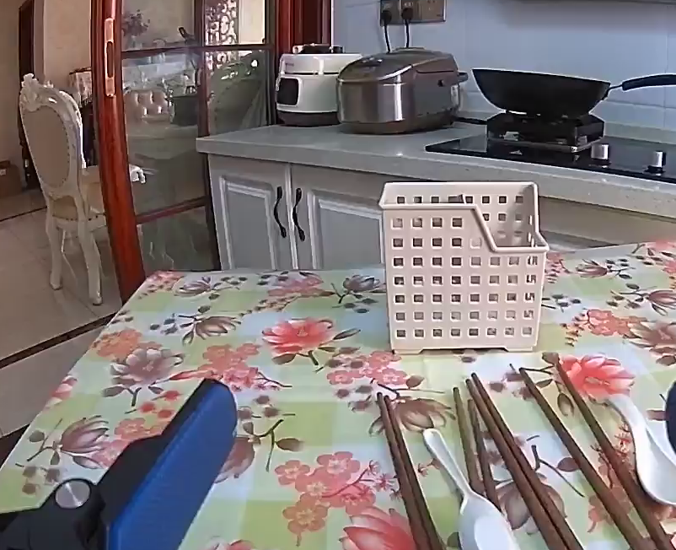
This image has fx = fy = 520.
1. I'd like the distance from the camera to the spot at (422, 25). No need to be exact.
1.49 m
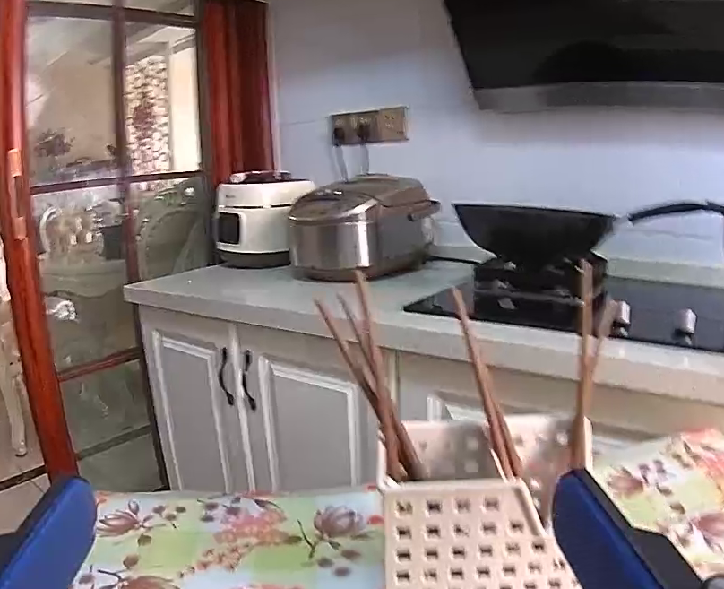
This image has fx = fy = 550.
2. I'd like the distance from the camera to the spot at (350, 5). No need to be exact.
1.45 m
